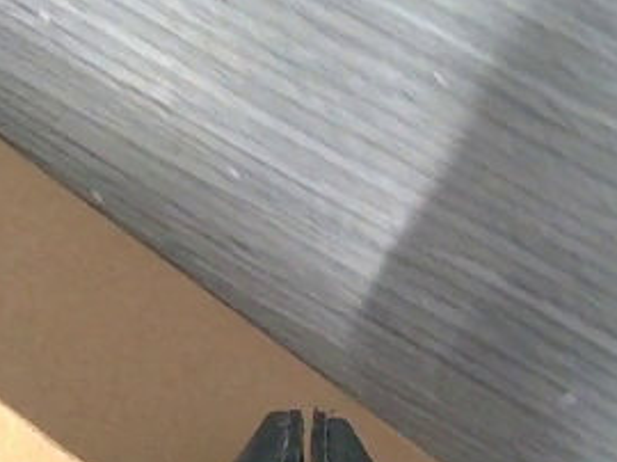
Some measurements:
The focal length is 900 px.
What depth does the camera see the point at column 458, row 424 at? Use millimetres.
184 mm
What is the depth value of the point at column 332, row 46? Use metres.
0.171 m
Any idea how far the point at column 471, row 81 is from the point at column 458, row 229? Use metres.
0.028 m
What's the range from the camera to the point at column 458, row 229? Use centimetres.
17.3 cm
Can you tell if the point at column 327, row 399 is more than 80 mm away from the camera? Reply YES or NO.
YES
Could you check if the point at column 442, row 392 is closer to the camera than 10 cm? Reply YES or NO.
NO
